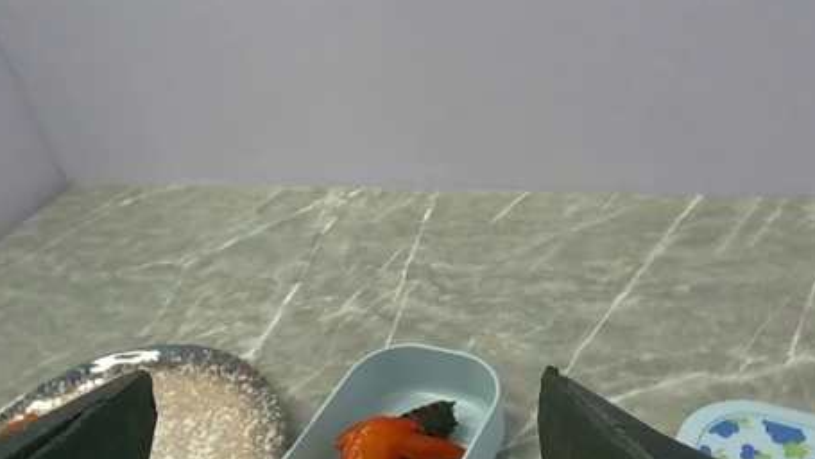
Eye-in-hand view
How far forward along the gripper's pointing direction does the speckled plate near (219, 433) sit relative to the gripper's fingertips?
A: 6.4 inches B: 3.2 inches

A

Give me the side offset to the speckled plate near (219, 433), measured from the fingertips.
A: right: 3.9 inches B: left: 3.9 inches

B

